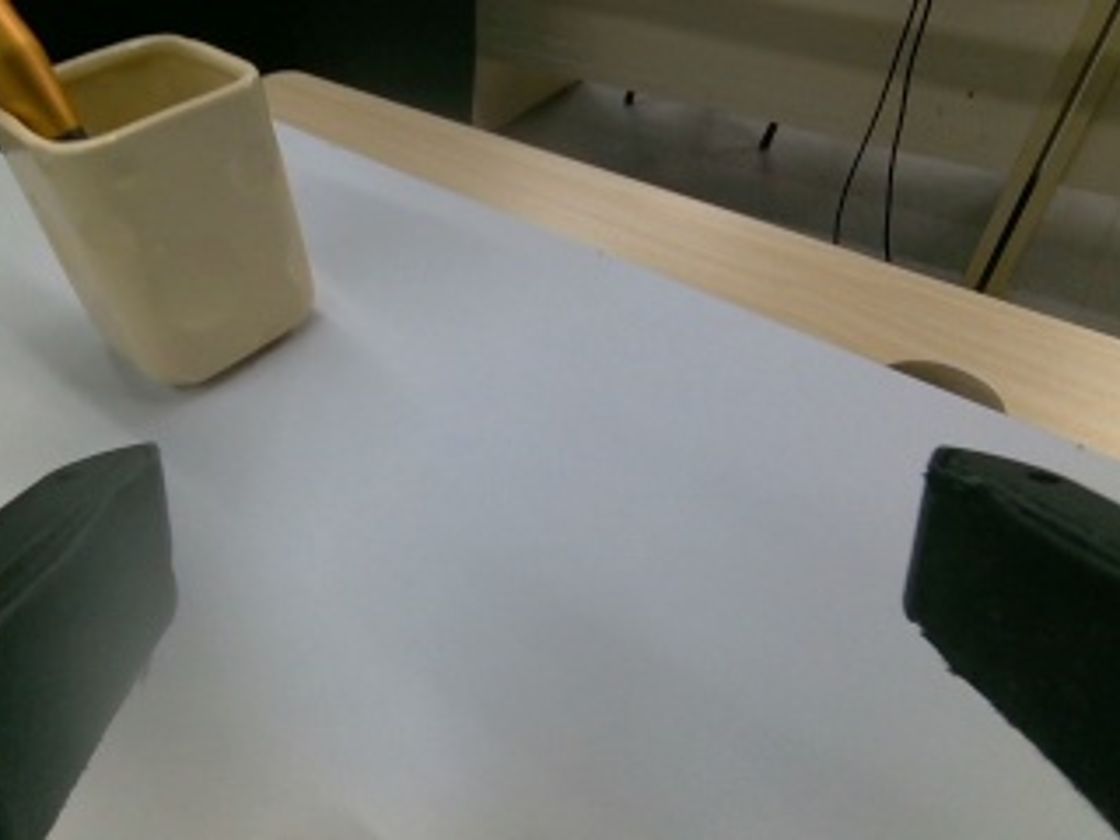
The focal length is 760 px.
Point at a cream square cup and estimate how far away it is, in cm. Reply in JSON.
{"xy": [162, 201], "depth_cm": 25.6}
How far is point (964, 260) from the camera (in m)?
1.329
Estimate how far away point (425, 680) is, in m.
0.215
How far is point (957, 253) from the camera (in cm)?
134.0
